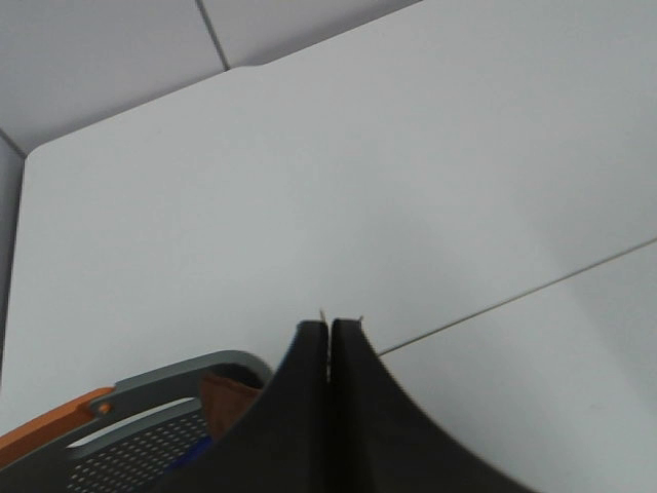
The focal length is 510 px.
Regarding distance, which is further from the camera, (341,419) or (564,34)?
(564,34)

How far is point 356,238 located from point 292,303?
0.380 feet

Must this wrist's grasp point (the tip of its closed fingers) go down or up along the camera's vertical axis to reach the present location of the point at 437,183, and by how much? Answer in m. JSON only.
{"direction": "up", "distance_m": 0.085}

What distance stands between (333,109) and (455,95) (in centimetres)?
18.6

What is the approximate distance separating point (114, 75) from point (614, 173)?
30.32 inches

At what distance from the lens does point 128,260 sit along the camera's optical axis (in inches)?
27.94

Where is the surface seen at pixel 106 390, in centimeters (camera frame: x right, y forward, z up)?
(-16.6, 38.5, -12.6)

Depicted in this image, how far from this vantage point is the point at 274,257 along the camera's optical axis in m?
0.655

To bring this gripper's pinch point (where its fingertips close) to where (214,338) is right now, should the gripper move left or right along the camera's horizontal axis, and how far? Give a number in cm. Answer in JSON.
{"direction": "left", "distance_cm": 13.4}

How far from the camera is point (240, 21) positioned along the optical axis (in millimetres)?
869

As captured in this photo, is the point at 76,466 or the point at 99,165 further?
the point at 99,165

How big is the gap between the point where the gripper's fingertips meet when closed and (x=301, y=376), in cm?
3.1

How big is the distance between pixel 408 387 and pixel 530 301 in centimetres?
16.0

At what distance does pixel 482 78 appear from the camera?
75.7 cm

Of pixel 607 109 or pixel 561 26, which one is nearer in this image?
pixel 607 109

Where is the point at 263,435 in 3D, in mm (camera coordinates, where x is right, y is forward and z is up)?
(-9, 72, -30)

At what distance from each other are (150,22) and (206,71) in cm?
12.5

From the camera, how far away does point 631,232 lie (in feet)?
1.843

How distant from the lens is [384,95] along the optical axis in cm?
78.9

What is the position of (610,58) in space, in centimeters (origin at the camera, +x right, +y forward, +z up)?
(40.0, 72.2, 23.4)

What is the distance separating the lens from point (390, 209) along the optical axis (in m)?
0.657

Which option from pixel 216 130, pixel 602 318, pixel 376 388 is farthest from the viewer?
pixel 216 130

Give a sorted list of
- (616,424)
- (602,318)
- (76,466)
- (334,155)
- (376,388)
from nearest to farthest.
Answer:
1. (376,388)
2. (76,466)
3. (616,424)
4. (602,318)
5. (334,155)

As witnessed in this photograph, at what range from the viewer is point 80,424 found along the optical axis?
0.389 metres

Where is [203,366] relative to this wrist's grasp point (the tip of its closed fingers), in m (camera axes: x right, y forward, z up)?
(-0.090, 0.254, -0.073)

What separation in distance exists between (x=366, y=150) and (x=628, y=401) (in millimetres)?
433

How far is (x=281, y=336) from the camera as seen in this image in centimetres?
58.7
